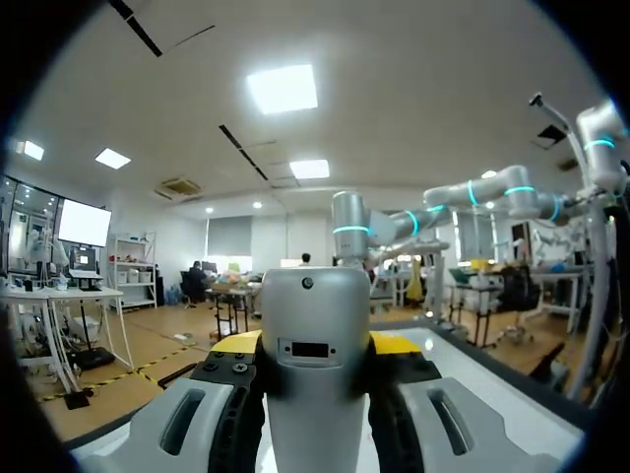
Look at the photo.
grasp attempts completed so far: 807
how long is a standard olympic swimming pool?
an olympic swimming pool is 50 metres long.
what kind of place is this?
a robotics lab or workshop
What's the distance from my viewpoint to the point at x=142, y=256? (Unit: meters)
3.53 m
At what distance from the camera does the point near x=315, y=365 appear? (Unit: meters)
0.07 m
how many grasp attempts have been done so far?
807 grasp attempts have been completed so far.
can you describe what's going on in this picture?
it's a wide fisheye view of a bright indoor room, with a grey and black gripper with yellow parts in the foreground. a white robot arm with glowing blue rings stretches across the right side. desks, shelves and assorted equipment fill the background, and there seem to be people further back.
